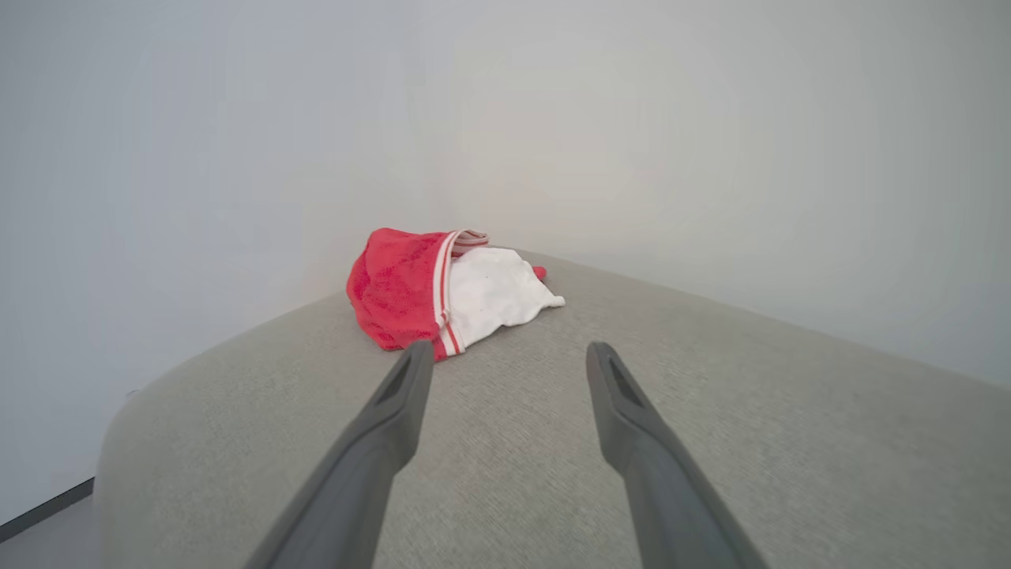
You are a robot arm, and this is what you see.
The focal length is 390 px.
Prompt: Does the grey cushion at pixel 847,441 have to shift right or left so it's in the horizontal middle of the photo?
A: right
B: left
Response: B: left

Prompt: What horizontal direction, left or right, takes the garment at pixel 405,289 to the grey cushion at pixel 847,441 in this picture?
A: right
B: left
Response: A: right

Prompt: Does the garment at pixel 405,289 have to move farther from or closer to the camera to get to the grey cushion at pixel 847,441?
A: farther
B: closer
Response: B: closer

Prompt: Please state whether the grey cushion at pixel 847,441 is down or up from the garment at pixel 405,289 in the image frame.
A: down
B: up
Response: A: down

